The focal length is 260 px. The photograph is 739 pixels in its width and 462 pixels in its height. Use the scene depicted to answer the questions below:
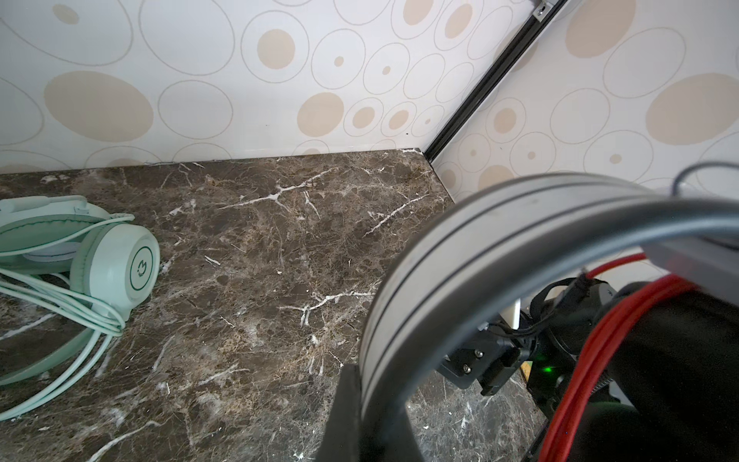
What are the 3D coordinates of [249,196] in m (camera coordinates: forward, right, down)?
(0.491, -0.222, -0.061)

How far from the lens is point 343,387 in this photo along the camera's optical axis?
0.076 metres

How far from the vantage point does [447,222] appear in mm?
75

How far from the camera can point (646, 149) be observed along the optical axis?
491mm

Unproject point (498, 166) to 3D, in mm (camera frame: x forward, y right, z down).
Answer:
(719, 367, -168)

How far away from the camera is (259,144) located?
0.529m

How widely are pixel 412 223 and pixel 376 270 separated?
6.78 inches

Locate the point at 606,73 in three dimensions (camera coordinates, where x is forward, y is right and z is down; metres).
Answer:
(0.515, 0.478, -0.294)

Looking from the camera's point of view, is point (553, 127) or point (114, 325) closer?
point (114, 325)

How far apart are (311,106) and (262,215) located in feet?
0.732

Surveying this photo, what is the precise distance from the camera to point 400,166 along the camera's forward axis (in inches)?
28.95

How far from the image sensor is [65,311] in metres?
0.263

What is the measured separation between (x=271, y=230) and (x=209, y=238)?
0.100 metres

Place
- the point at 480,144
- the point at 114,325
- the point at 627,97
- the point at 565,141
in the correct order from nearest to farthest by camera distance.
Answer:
the point at 114,325, the point at 627,97, the point at 565,141, the point at 480,144

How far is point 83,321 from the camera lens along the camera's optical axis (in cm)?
26.8

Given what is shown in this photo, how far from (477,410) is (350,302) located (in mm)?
306

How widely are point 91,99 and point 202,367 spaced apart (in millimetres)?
362

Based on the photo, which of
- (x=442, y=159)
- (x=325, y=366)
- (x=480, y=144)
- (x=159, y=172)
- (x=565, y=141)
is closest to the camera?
(x=325, y=366)

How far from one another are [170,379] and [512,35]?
88.1 centimetres

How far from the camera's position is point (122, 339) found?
1.069 feet

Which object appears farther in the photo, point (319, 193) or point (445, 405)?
point (319, 193)

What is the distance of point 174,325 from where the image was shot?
1.164 ft

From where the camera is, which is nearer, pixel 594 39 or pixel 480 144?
pixel 594 39
